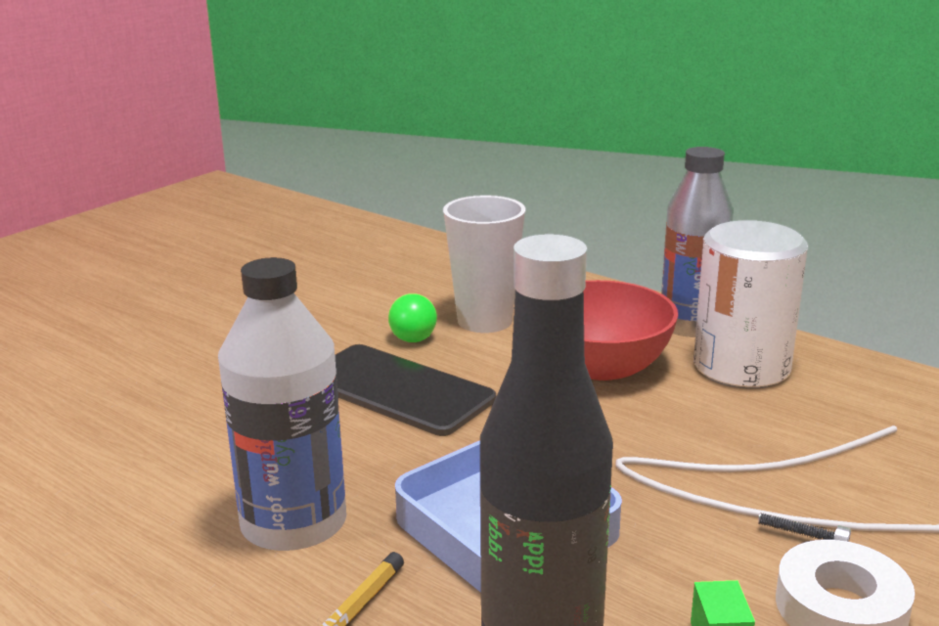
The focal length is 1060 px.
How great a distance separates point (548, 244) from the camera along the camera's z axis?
1.448ft

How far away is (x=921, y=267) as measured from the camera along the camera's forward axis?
3163mm

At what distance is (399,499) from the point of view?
639 millimetres

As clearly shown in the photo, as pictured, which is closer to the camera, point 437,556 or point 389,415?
point 437,556

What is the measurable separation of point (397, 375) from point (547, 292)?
38.9 centimetres

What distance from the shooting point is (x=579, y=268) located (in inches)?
16.98

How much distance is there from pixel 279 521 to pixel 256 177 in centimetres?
353.9

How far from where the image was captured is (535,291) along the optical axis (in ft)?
1.417

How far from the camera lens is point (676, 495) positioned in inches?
26.40

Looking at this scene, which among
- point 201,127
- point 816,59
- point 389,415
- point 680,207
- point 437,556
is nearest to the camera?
point 437,556

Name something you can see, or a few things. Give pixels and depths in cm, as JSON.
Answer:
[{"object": "ball", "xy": [412, 318], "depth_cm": 84.9}]

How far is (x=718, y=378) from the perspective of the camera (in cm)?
79.8

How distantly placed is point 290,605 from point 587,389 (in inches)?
9.24

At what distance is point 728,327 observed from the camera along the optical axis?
0.777 meters

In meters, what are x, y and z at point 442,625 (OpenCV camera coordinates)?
(-0.014, 0.167, 0.568)

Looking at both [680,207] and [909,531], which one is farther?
[680,207]

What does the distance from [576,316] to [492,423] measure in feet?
0.208

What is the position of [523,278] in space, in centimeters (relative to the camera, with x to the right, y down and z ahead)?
(2.2, -1.4, 43.3)
